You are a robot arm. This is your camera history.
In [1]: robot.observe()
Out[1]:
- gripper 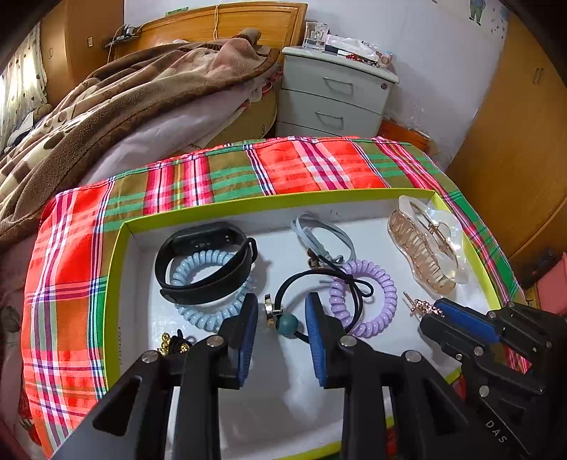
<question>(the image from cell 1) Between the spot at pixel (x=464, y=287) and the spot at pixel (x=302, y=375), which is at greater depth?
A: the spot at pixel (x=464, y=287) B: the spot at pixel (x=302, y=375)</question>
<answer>A</answer>
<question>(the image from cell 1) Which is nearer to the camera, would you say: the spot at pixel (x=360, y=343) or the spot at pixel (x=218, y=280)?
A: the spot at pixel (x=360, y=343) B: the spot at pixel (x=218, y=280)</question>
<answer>A</answer>
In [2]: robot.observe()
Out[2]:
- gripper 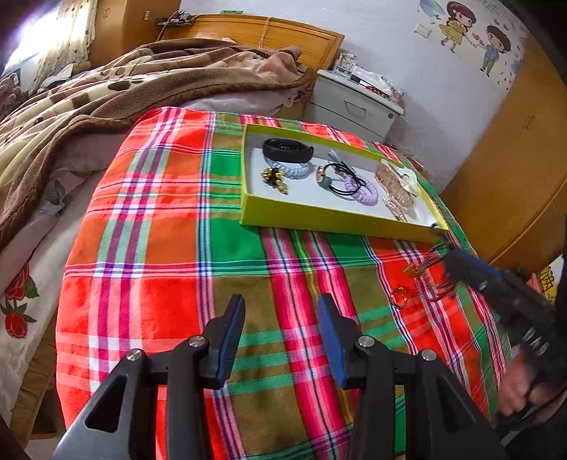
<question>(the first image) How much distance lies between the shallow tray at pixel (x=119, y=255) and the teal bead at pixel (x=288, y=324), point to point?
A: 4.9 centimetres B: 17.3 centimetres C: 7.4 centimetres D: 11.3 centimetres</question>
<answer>D</answer>
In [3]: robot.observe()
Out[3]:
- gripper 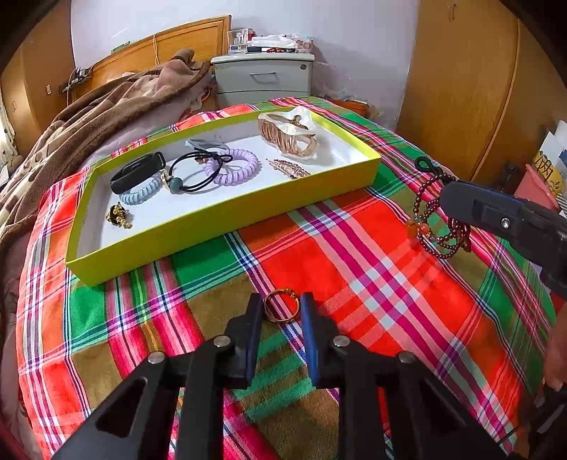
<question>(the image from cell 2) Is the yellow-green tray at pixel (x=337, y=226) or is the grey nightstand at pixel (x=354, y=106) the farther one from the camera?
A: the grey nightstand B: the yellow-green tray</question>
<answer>A</answer>
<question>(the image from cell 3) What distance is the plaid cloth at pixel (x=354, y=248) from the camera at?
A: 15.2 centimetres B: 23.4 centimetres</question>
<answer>A</answer>
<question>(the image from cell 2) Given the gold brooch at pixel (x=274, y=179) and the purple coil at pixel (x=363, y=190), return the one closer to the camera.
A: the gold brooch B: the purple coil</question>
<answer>A</answer>
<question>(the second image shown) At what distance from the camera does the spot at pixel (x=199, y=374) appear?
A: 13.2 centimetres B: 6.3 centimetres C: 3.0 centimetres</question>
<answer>B</answer>
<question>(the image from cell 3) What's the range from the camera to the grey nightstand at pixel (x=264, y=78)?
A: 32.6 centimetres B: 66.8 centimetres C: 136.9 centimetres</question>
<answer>B</answer>
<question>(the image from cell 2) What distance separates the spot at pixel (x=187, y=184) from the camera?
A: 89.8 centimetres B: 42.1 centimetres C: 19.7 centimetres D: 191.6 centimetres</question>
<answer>C</answer>
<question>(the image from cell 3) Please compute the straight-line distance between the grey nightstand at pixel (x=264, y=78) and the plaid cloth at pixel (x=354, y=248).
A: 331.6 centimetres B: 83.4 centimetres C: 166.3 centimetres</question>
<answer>B</answer>
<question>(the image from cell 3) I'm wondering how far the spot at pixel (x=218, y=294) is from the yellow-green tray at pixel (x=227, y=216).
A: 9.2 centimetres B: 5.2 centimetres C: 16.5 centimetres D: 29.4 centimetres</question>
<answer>B</answer>
